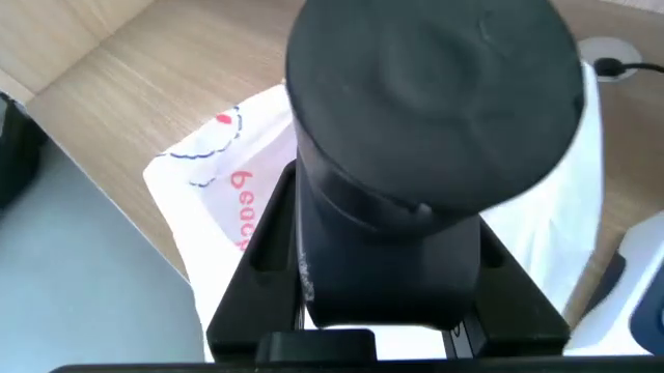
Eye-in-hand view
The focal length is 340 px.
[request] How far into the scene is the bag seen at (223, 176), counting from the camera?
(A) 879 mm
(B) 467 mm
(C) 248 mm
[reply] C
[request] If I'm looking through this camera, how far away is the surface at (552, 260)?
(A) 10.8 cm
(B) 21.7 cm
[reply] B
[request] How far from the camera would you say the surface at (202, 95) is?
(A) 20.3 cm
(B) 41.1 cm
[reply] B
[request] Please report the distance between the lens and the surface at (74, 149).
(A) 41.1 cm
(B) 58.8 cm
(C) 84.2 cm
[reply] A
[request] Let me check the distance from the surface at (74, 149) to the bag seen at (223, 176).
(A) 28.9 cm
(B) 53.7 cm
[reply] A
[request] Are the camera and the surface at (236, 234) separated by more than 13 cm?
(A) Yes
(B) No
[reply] A
